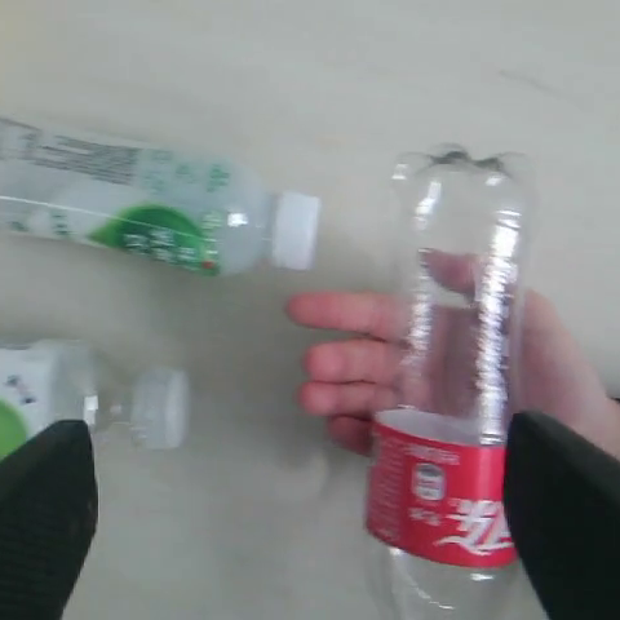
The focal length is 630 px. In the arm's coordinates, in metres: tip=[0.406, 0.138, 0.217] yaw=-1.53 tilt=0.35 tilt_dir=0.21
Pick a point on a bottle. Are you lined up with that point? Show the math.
Bottle: at (198, 213)
Where the gripper would land: (311, 363)
Gap right in the image: about -0.053 m
Gap up in the image: about 0.064 m
Image right, in the arm's axes = (cos(yaw), sin(yaw)) = (cos(-1.53), sin(-1.53)) = (0.041, -0.999)
Image up, in the arm's axes = (-sin(yaw), cos(yaw)) = (0.999, 0.041)
Move = gap right * image right + gap up * image up = -0.053 * (0.041, -0.999) + 0.064 * (0.999, 0.041) = (0.062, 0.056) m
Target = tip + move = (0.406, 0.138) + (0.062, 0.056) = (0.468, 0.194) m
Length of the move = sqrt(0.062^2 + 0.056^2) = 0.084 m
Lined up (within 0.02 m)? 0.084 >= 0.02, so no
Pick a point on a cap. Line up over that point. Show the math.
Cap: at (299, 209)
Where the gripper would land: (311, 363)
Gap right in the image: about -0.008 m
Gap up in the image: about 0.069 m
Image right, in the arm's axes = (cos(yaw), sin(yaw)) = (cos(-1.53), sin(-1.53)) = (0.041, -0.999)
Image up, in the arm's axes = (-sin(yaw), cos(yaw)) = (0.999, 0.041)
Move = gap right * image right + gap up * image up = -0.008 * (0.041, -0.999) + 0.069 * (0.999, 0.041) = (0.069, 0.011) m
Target = tip + move = (0.406, 0.138) + (0.069, 0.011) = (0.475, 0.149) m
Length of the move = sqrt(0.069^2 + 0.011^2) = 0.070 m
Lined up already (within 0.02 m)? 0.070 >= 0.02, so no
